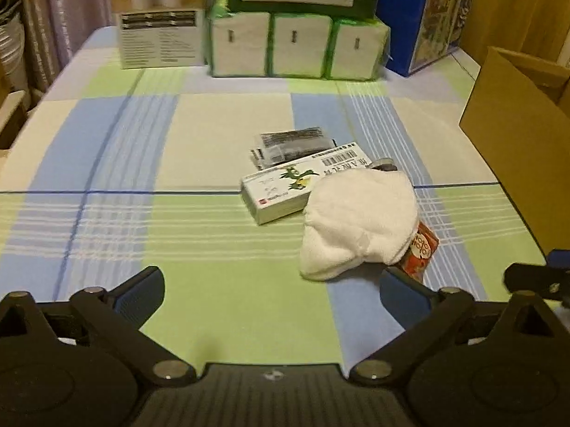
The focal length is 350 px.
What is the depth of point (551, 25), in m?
0.68
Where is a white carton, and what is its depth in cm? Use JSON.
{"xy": [275, 192], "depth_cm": 30.2}
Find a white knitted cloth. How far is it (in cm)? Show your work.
Position in the image: (360, 215)
Edges: (303, 232), (416, 206)
Size in pixels = sqrt((416 - 303)^2 + (232 - 206)^2) = 116 px
Real size: about 8.9 cm
Distance = focal length * real size / size in pixels = 350 * 8.9 / 116 = 26.9 cm
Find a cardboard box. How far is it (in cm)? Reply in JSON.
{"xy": [523, 118], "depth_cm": 31.3}
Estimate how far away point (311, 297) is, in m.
0.26
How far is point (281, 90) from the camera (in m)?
0.46
